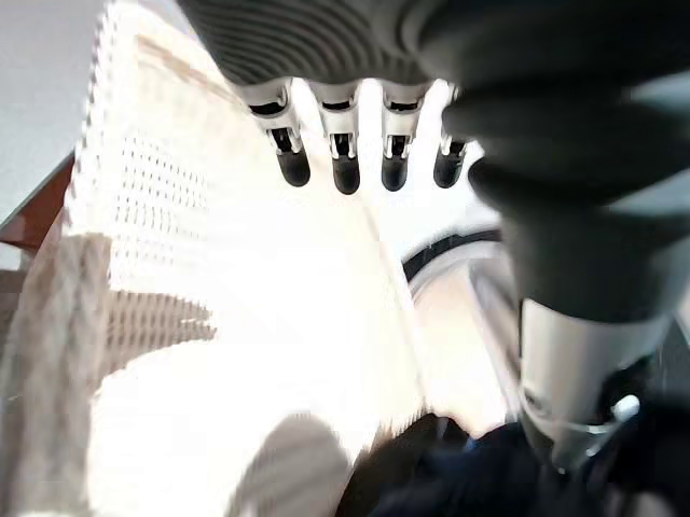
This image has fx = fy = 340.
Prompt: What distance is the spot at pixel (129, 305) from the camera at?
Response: The depth is 209 mm.

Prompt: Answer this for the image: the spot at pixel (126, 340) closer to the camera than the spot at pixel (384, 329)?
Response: Yes.

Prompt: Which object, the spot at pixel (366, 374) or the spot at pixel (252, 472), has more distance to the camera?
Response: The spot at pixel (366, 374) is further.

